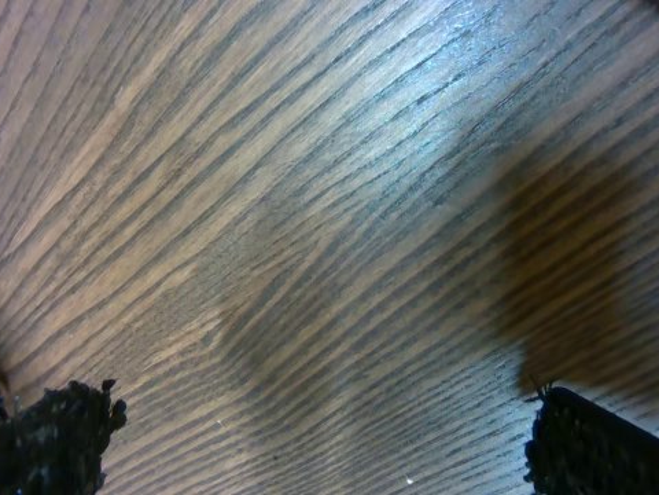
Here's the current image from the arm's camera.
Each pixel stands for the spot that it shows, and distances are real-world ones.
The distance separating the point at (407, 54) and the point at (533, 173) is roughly 3.9 cm.
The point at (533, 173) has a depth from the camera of 9.6 cm.
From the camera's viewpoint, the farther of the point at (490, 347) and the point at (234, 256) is the point at (234, 256).
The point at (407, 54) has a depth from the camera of 10.0 cm.
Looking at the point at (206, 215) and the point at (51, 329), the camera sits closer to the point at (206, 215).
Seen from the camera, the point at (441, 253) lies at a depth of 10.8 cm.
